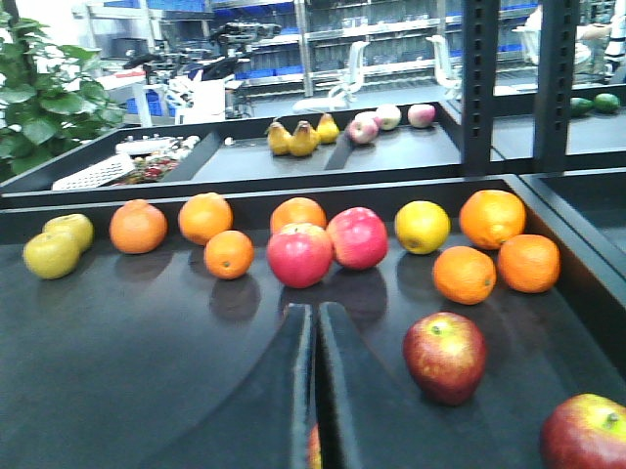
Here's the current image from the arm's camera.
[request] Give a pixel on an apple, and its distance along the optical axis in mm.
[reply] column 589, row 436, 340 mm
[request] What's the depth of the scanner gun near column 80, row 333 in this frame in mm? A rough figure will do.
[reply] not visible
